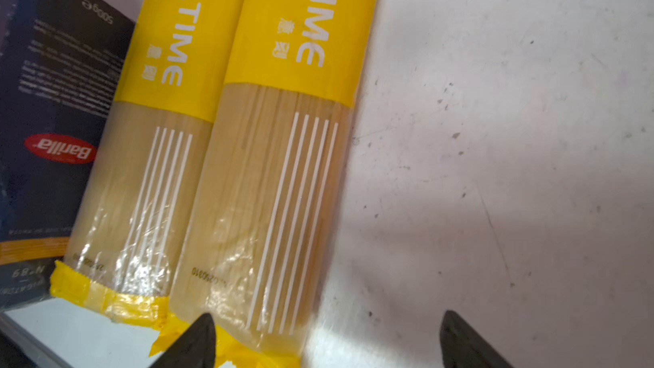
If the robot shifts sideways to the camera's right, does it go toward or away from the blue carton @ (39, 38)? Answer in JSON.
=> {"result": "away from"}
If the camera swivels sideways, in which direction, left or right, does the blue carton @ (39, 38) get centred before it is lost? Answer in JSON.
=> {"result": "left"}
